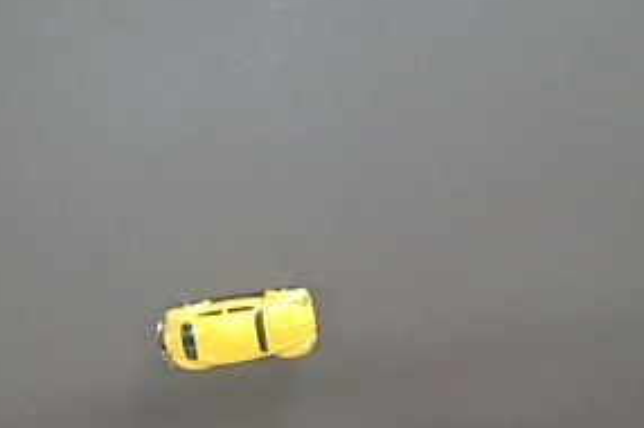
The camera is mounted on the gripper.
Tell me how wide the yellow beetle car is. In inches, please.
1.8 inches
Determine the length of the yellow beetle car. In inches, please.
4.3 inches
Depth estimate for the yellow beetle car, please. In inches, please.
23.3 inches
